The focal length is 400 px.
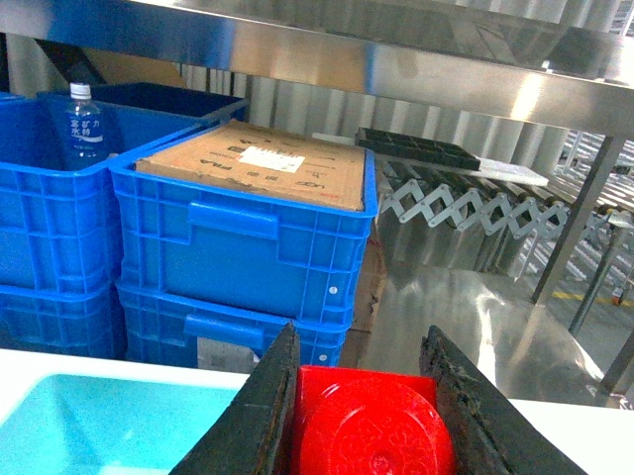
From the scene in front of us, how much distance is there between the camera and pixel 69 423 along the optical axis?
12.87 inches

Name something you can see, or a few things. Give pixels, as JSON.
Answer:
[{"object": "shelf", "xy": [396, 69]}]

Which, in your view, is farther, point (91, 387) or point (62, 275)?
point (62, 275)

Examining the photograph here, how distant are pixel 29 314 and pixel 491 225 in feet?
4.527

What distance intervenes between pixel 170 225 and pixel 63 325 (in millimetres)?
190

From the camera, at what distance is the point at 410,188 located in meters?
1.379

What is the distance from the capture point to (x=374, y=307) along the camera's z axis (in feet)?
3.185

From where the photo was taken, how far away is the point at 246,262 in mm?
488

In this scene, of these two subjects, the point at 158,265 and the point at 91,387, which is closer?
the point at 91,387

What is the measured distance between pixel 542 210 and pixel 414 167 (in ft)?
1.615

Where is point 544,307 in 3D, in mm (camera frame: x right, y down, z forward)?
(726, 200, 1300)

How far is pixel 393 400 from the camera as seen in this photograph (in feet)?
0.245

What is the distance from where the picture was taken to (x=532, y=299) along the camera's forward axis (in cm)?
134.2

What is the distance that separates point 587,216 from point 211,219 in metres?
1.173

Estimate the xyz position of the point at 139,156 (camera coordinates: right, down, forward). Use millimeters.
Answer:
(-239, -117, 513)

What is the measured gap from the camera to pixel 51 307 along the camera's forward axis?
0.485 metres

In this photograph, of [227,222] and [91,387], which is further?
[227,222]

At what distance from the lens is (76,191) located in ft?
1.404
